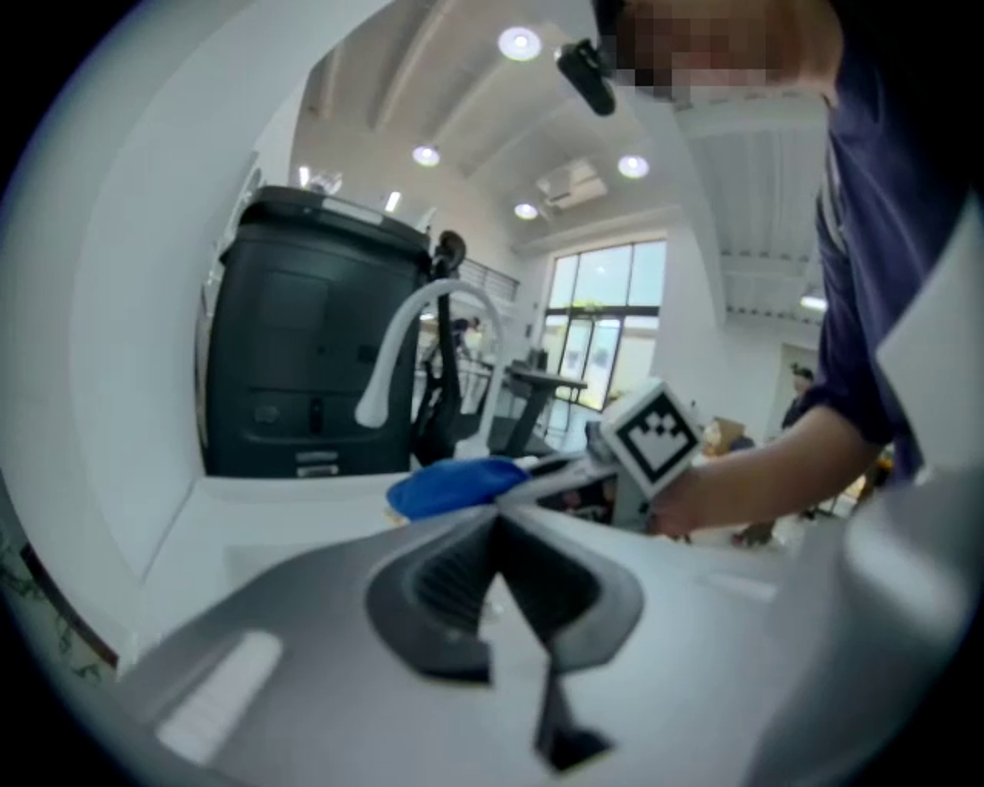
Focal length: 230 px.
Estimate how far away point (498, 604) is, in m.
0.233
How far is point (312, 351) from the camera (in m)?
0.427
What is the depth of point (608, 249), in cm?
504.3
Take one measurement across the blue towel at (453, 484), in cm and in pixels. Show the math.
True size ≈ 13.1 cm
Edge pixels: (388, 501), (521, 467)
Size in pixels = √((521 − 388)² + (501 − 467)²) = 137 px
